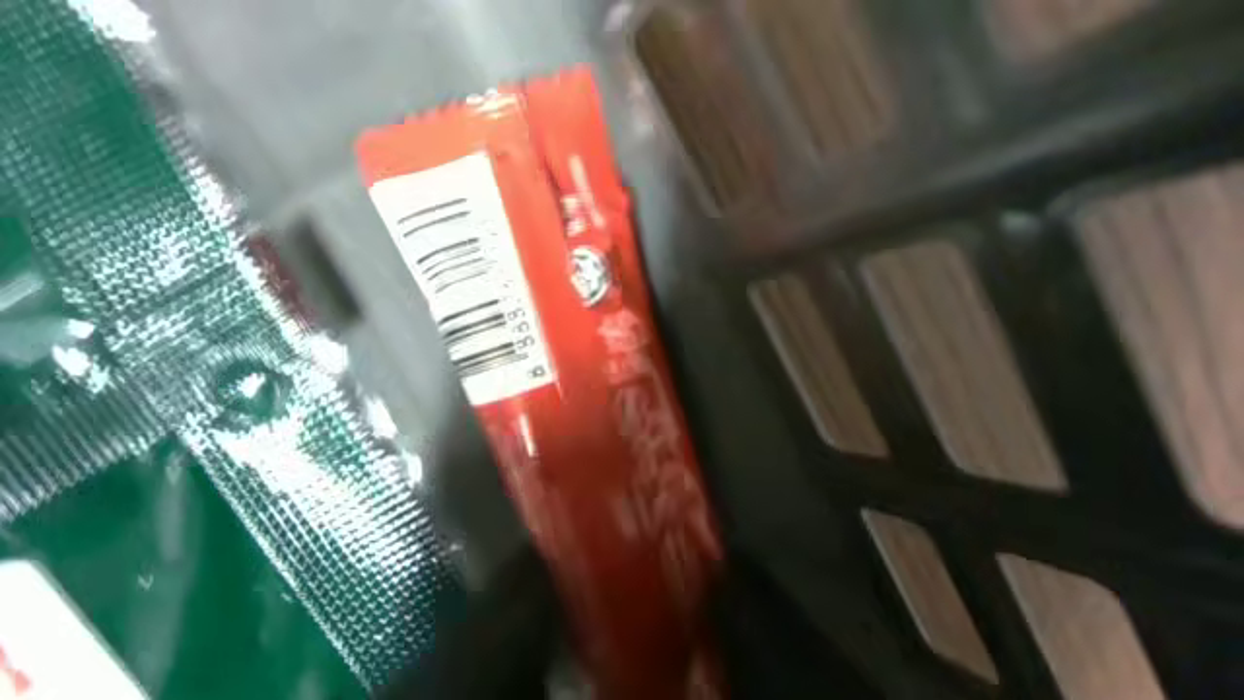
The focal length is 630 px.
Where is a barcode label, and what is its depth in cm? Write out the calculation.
Location: (442, 207)
Endpoints: (427, 296), (519, 265)
Apparent size = sqrt((519 - 427)^2 + (296 - 265)^2) = 97 px
Physical size: about 1.2 cm
Distance from the camera = focal length * physical size / apparent size = 630 * 1.2 / 97 = 7.8 cm
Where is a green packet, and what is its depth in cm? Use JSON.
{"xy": [226, 553], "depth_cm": 8.4}
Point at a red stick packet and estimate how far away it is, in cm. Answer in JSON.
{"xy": [615, 446], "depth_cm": 8.4}
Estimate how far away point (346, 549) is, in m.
0.087
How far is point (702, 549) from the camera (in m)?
0.086
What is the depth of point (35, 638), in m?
0.078
